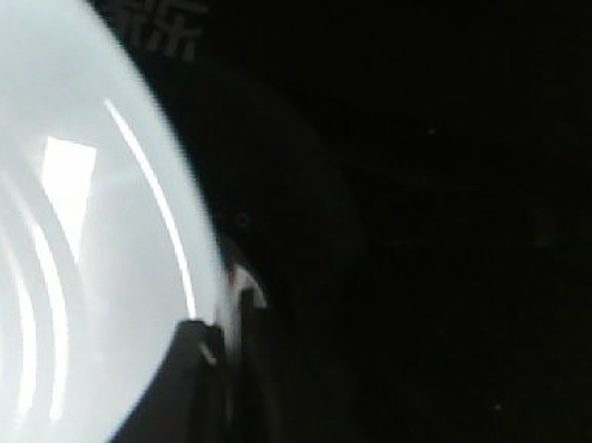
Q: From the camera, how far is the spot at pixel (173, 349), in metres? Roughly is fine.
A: 0.10 metres.
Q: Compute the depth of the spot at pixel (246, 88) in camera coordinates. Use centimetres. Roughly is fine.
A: Depth: 18 centimetres.
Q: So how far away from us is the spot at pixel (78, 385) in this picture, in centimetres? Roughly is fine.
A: That's 13 centimetres.
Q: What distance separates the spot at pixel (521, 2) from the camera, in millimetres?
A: 172 millimetres from the camera.
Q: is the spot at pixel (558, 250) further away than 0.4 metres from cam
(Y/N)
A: N
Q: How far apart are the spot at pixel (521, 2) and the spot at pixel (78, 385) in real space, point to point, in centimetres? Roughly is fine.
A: Roughly 12 centimetres.
